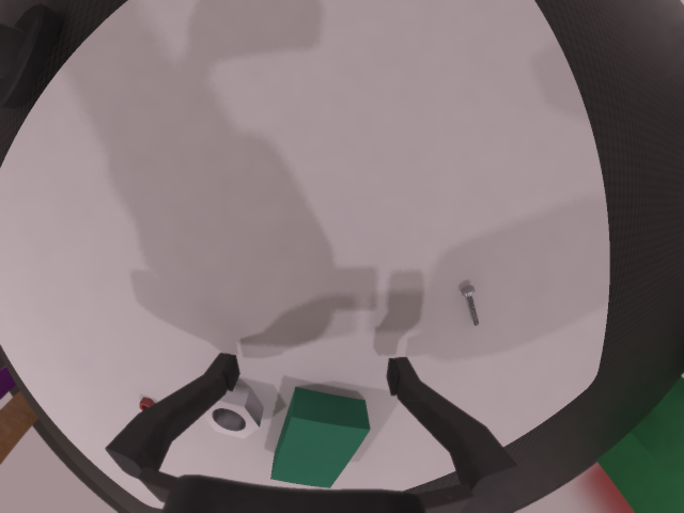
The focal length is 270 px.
What distance separates the bolt at pixel (x=468, y=293) from the camera? (Unit: centimeters) Number only.
12.4
Distance, the nut at pixel (x=230, y=419) to the bolt at pixel (x=468, y=293)? (Unit: centimeters) Number only.
15.7
Would point (x=511, y=154) be more than 7 cm from the camera in this shot? Yes or no?
Yes.
Work out how far the block at pixel (x=319, y=437) is from point (x=129, y=188). (Unit: centimeters) Number only.
16.5
I need to know which of the nut at pixel (x=230, y=419) and point (x=301, y=112) is farther from the camera.
nut at pixel (x=230, y=419)
Q: distance between point (x=301, y=112) and point (x=93, y=267)? (Unit: centimeters) Number only.
15.1
Give the depth of the block at pixel (x=319, y=437) relative to the camera. (Unit: centimeters) Number only.
12.5
